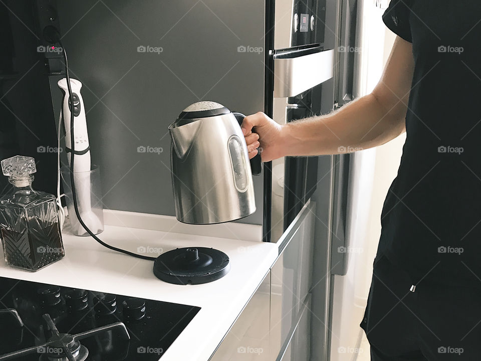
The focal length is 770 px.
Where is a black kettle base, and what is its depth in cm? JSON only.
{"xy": [192, 265], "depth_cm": 159.6}
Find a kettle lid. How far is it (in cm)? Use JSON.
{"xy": [200, 112], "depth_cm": 144.9}
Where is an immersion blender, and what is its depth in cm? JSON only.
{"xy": [80, 156], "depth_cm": 177.2}
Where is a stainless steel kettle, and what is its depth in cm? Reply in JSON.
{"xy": [211, 165], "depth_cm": 146.2}
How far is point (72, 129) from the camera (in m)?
1.740
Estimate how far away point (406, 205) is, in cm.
159.6
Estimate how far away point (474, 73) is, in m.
1.483
